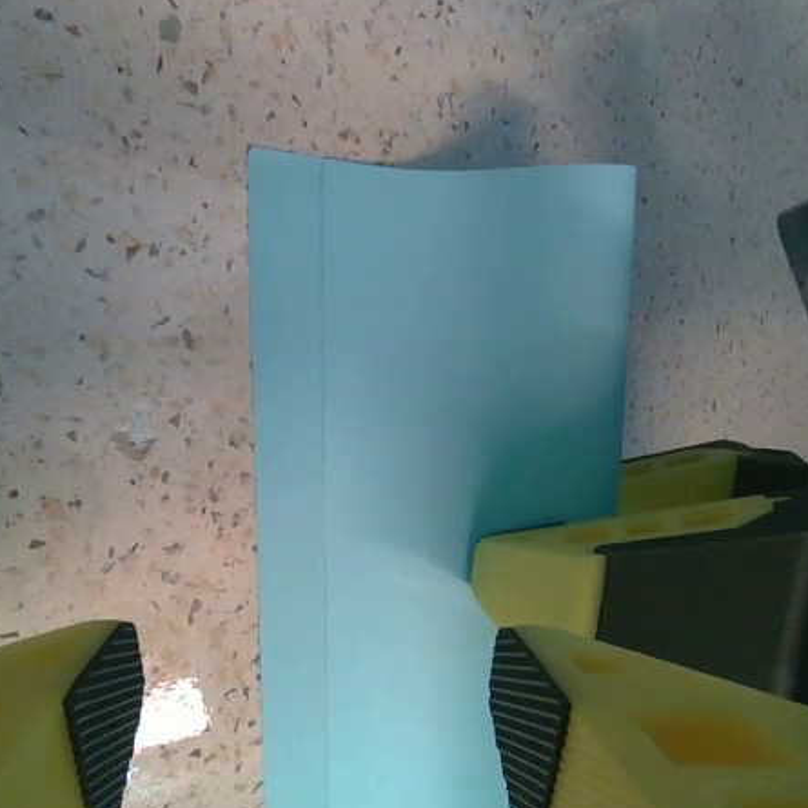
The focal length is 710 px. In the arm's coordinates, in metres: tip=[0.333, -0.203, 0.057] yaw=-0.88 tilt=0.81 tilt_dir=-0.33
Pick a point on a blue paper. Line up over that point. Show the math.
Blue paper: pixel (442, 311)
Where the gripper would land: (145, 568)
Error right in the image: about 0.074 m
Error up in the image: about 0.048 m
Image right, in the arm's axes = (cos(yaw), sin(yaw)) = (cos(-0.88), sin(-0.88)) = (0.637, -0.771)
Image up, in the arm's axes = (-sin(yaw), cos(yaw)) = (0.771, 0.637)
Move = error right * image right + error up * image up = 0.074 * (0.637, -0.771) + 0.048 * (0.771, 0.637) = (0.084, -0.026) m
Goal = tip + move = (0.333, -0.203) + (0.084, -0.026) = (0.417, -0.229) m
Distance to move = sqrt(0.084^2 + (-0.026)^2) = 0.088 m
Lined up before moving (within 0.02 m)? 0.088 >= 0.02, so no
